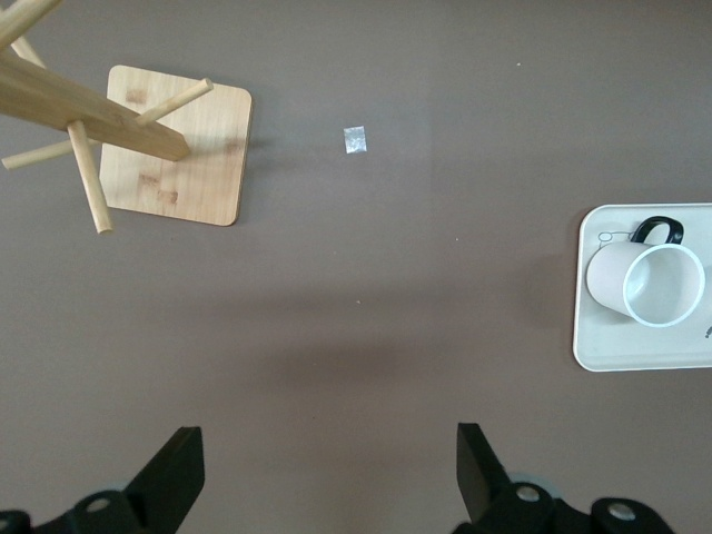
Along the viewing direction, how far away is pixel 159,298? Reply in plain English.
Looks like 0.530 meters.
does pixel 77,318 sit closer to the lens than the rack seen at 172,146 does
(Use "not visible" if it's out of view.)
no
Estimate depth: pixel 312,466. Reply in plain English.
Somewhere near 0.573 meters.
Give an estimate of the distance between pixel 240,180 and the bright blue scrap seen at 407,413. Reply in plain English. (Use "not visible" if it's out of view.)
not visible
